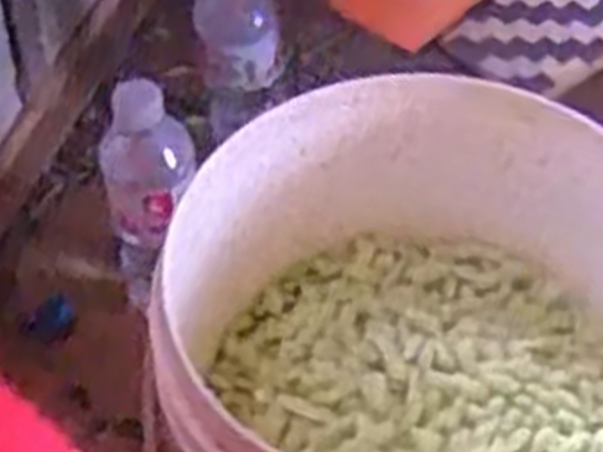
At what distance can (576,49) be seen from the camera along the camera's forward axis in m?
0.88

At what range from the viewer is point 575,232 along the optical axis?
0.76 meters

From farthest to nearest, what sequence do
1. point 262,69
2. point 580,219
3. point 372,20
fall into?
point 262,69 > point 372,20 > point 580,219

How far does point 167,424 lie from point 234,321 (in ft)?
0.63

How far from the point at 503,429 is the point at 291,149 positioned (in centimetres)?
19.3

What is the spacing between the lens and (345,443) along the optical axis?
72.9cm

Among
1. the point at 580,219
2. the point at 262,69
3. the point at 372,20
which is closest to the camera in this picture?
the point at 580,219

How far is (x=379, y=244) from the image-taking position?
2.705 ft

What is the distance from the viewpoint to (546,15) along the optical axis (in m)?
0.89

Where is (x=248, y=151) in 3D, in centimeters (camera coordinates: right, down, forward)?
(-2.9, -4.1, 75.9)

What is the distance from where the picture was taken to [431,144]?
30.34 inches

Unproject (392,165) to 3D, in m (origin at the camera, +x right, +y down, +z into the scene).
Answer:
(0.052, -0.034, 0.786)

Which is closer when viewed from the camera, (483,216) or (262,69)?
(483,216)

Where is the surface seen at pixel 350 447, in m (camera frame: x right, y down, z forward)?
(0.026, 0.117, 0.727)

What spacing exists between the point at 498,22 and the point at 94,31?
33.9 cm

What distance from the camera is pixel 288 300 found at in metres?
0.81

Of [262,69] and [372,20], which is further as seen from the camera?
[262,69]

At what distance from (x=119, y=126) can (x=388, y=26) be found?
0.620ft

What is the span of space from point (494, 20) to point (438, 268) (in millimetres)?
175

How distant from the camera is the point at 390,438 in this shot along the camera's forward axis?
728 millimetres

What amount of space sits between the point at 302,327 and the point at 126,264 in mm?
289

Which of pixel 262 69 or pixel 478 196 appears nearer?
pixel 478 196

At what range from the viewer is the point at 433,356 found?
751 mm
